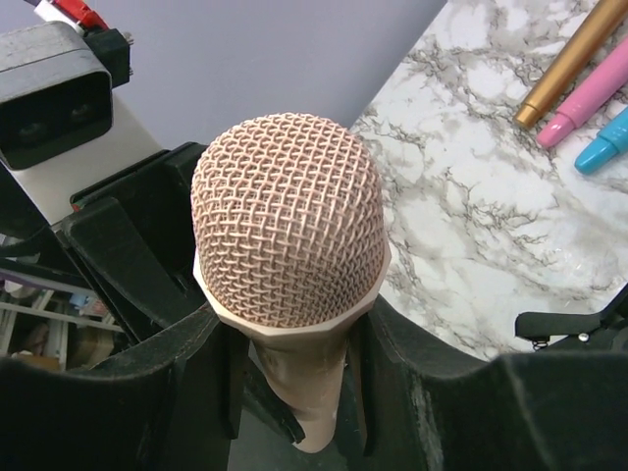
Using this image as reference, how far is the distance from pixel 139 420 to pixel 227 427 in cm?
6.0

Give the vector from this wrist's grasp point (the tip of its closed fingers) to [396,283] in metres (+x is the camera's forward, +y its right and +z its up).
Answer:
(0.388, 0.118, -0.044)

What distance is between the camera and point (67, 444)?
0.047 metres

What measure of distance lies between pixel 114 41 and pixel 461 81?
557mm

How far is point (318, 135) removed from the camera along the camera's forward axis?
85 mm

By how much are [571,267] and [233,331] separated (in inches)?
15.67

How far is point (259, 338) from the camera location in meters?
0.097

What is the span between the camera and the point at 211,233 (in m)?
0.083

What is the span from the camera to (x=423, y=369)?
0.063 metres

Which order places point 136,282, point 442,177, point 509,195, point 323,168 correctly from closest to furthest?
1. point 323,168
2. point 136,282
3. point 509,195
4. point 442,177

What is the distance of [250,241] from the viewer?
0.080 metres

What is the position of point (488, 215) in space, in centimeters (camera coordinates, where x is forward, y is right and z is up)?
(47.7, 21.3, 2.8)

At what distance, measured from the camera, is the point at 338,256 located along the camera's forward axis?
0.273 ft

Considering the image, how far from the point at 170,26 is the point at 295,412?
597 millimetres

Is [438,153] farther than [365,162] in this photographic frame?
Yes

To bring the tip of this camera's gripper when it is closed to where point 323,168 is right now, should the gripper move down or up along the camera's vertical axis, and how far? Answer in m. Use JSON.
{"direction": "up", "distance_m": 0.034}

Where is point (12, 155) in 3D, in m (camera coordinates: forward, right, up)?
(0.136, -0.109, 0.029)

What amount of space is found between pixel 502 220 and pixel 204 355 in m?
0.451

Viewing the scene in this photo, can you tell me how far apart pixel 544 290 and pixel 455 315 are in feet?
0.330

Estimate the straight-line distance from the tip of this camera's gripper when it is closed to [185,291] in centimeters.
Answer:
7.2

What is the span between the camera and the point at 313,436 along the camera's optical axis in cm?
17.6

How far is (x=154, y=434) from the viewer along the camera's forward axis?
0.208 ft

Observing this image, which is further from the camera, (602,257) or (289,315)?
(602,257)

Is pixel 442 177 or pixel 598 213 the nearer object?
pixel 598 213

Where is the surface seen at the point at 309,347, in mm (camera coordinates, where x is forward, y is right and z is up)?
(108, -2, -31)

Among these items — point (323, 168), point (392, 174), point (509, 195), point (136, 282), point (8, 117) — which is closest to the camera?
point (323, 168)

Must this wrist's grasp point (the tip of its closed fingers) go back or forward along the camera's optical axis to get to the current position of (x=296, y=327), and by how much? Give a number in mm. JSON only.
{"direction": "back", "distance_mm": 56}
